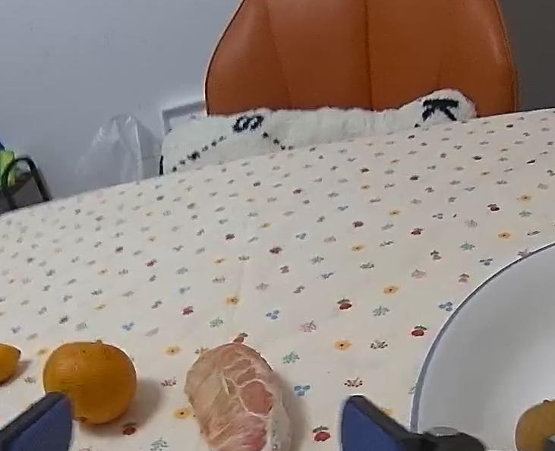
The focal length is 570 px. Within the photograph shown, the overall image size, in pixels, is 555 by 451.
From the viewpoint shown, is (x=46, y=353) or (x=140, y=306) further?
(x=140, y=306)

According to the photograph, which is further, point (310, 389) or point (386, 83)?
point (386, 83)

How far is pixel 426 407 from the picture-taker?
168 millimetres

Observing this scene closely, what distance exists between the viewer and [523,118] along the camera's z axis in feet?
1.55

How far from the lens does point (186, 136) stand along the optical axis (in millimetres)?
848

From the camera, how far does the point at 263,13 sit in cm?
83.8

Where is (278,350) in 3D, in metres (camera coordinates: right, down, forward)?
(0.001, 0.060, 0.270)

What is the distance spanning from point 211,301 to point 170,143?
576mm

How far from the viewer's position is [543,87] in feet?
5.38

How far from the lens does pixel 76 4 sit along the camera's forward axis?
5.340ft

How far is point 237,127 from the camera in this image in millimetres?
796

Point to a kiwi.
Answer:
[553,424]

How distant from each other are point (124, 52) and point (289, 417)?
1.67 meters

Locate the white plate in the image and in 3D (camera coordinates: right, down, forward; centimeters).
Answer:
(531,282), at (10.5, 2.2, 21.6)

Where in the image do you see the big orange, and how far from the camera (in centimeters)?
(90, 381), 23.0 centimeters

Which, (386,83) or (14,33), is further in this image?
(14,33)

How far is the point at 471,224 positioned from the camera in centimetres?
33.3

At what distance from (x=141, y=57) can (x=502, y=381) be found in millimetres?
1697

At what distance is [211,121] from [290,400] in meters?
0.65

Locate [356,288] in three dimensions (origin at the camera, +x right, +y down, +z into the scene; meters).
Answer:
(0.042, 0.033, 0.300)
